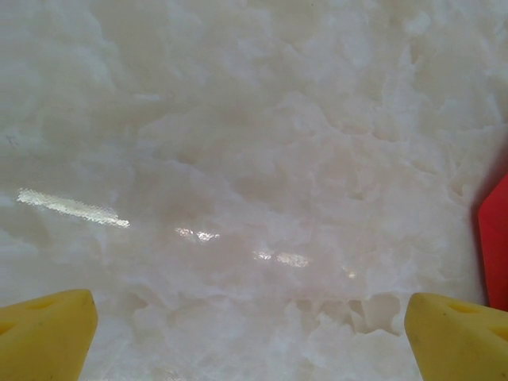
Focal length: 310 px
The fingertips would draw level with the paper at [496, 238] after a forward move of 4.3 inches.
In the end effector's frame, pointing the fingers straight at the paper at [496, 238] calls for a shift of 6.6 inches right and 1.9 inches down.
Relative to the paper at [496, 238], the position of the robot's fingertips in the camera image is lower.
